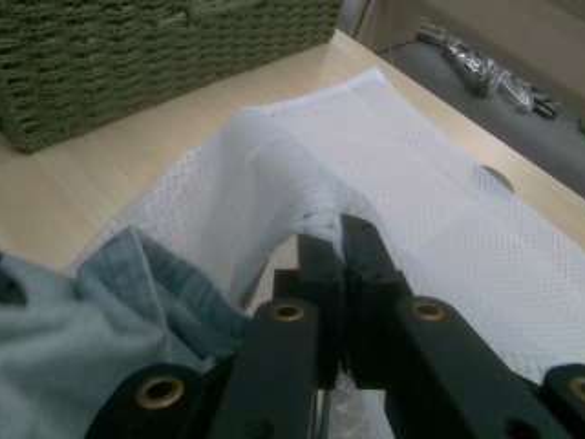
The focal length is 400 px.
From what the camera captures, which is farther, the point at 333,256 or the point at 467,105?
the point at 467,105

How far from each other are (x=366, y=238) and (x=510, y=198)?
13.94 inches

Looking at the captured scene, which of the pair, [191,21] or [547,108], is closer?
[191,21]

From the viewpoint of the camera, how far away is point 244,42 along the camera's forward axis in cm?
37.9

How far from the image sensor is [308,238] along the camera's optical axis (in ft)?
0.325

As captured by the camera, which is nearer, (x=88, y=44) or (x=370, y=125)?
(x=88, y=44)

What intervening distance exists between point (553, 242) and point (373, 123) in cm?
20.2

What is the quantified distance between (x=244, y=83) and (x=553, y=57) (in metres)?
1.289

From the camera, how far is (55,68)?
25.9 centimetres

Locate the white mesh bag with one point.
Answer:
[457, 220]

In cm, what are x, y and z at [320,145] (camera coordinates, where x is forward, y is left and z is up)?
(36.4, -2.6, 6.8)

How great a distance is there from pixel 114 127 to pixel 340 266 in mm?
290

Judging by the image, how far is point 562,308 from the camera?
0.314 meters

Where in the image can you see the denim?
(138, 275)

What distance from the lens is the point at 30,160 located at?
0.278m

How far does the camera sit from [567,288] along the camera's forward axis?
330 millimetres

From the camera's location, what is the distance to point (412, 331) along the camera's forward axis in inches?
2.53

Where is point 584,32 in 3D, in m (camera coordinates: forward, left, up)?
(1.171, -0.872, 0.560)

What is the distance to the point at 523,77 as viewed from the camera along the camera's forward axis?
1.342m
